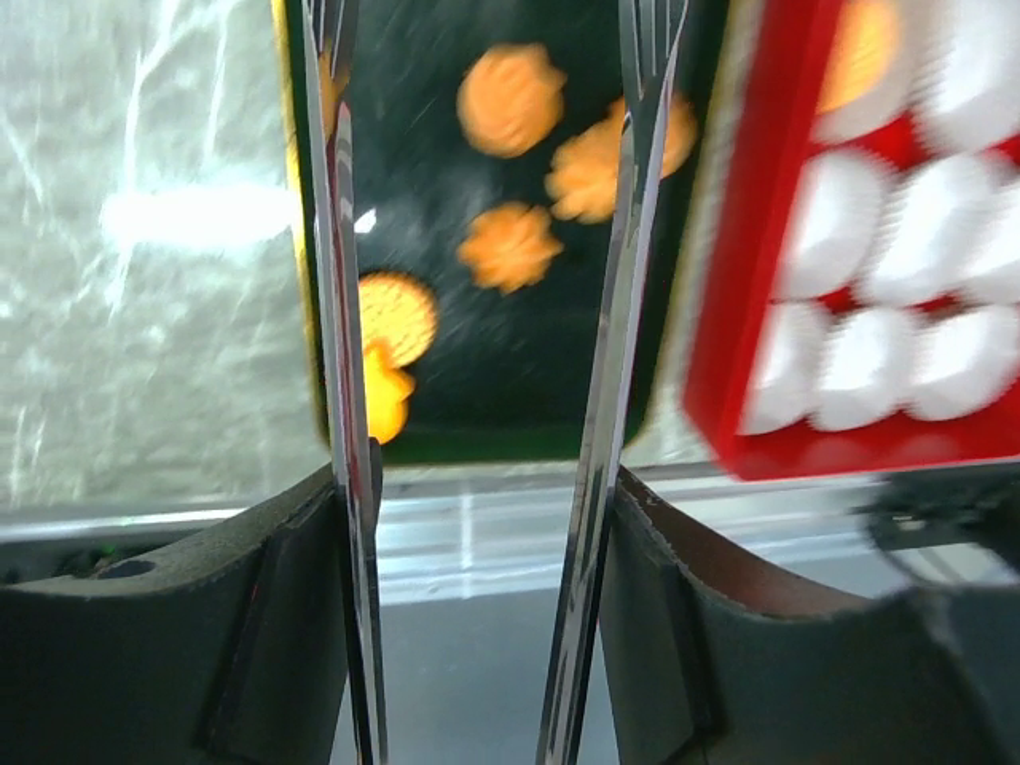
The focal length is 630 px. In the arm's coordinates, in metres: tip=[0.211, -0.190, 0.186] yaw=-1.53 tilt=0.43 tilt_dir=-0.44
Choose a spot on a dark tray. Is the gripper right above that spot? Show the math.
Dark tray: pixel (501, 394)
Spot straight below the gripper: (423, 251)
Offset right in the picture ~ 0.038 m
Offset up in the picture ~ -0.084 m
Picture right, in the arm's axes = (cos(yaw), sin(yaw)) = (cos(-1.53), sin(-1.53)) = (0.041, -0.999)
Picture up, in the arm's axes = (-sin(yaw), cos(yaw)) = (0.999, 0.041)
Move = offset right * picture right + offset up * picture up = 0.038 * (0.041, -0.999) + (-0.084) * (0.999, 0.041) = (-0.082, -0.041) m
New position = tip + move = (0.211, -0.190) + (-0.082, -0.041) = (0.129, -0.231) m
Distance to move = sqrt((-0.082)**2 + (-0.041)**2) = 0.092 m
Lined up (within 0.02 m)? 0.092 >= 0.02, so no
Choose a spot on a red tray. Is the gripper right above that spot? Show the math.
Red tray: pixel (773, 147)
Spot straight below the gripper: (423, 251)
Offset right in the picture ~ 0.148 m
Offset up in the picture ~ 0.050 m
Picture right, in the arm's axes = (cos(yaw), sin(yaw)) = (cos(-1.53), sin(-1.53)) = (0.041, -0.999)
Picture up, in the arm's axes = (-sin(yaw), cos(yaw)) = (0.999, 0.041)
Move = offset right * picture right + offset up * picture up = 0.148 * (0.041, -0.999) + 0.050 * (0.999, 0.041) = (0.056, -0.146) m
New position = tip + move = (0.211, -0.190) + (0.056, -0.146) = (0.267, -0.336) m
Distance to move = sqrt(0.056**2 + (-0.146)**2) = 0.156 m
Lined up (within 0.02 m)? 0.156 >= 0.02, so no
